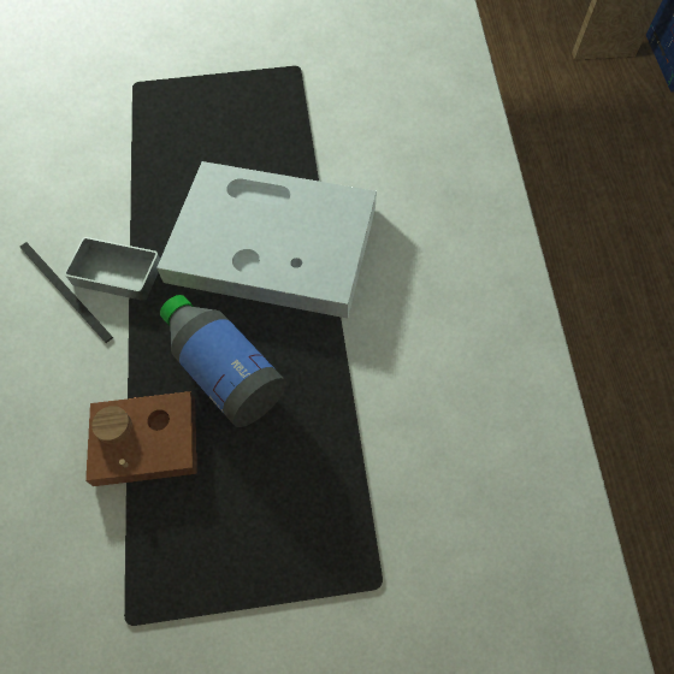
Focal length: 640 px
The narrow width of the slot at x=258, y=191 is 27mm.
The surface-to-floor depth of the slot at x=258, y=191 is 7mm.
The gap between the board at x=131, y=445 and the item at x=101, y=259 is 117mm.
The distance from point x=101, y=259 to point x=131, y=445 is 225mm.
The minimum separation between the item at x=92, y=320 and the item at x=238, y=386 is 62mm.
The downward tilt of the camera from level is 63°.
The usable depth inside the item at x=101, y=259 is 17mm.
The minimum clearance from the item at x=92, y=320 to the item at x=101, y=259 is 5mm.
